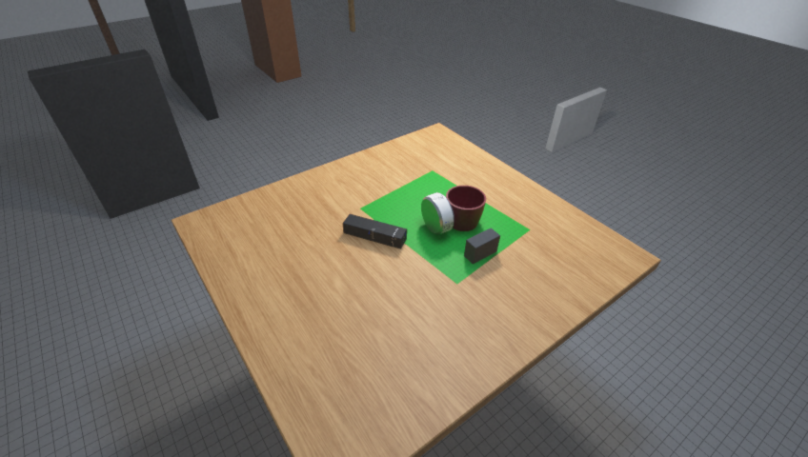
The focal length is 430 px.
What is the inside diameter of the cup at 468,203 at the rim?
approximately 79 mm

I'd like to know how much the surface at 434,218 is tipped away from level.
approximately 89 deg

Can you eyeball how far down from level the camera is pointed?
approximately 42 deg

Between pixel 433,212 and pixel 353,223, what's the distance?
approximately 170 mm

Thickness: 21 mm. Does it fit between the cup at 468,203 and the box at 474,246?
yes

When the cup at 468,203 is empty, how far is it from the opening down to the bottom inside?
approximately 67 mm

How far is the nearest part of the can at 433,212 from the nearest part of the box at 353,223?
approximately 55 mm

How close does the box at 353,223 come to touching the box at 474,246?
approximately 127 mm

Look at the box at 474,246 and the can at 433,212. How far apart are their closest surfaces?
approximately 56 mm

